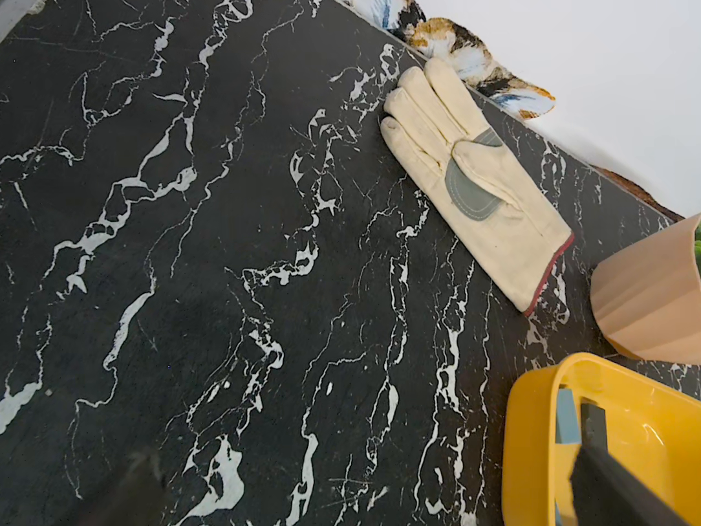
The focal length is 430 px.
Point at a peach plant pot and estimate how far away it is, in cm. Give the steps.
Pixel: (654, 316)
Edge pixels: (686, 219), (686, 363)
Apparent size = 363 - 219 = 144 px
Physical size ≈ 12.9 cm
Distance from the camera = focal length · physical size / apparent size = 430 · 12.9 / 144 = 38.5 cm
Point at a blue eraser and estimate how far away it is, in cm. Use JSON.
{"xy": [568, 418], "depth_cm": 40.0}
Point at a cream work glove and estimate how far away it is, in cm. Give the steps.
Pixel: (447, 149)
Edge pixels: (400, 80), (546, 279)
Apparent size = √((546 - 400)² + (279 - 80)²) = 247 px
Physical size ≈ 24.4 cm
Distance from the camera = focal length · physical size / apparent size = 430 · 24.4 / 247 = 42.5 cm
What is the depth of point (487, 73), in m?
0.52
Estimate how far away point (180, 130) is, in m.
0.33
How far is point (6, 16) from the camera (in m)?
0.30
